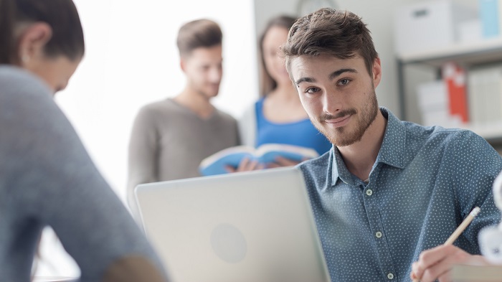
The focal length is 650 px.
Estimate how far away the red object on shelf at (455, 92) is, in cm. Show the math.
Endpoints: (455, 63), (461, 122)
Real size ≈ 29.8 cm
Size in pixels = sqrt((461 - 455)^2 + (122 - 63)^2) = 59 px
Distance from the camera = focal length * real size / size in pixels = 650 * 29.8 / 59 = 328.3 cm
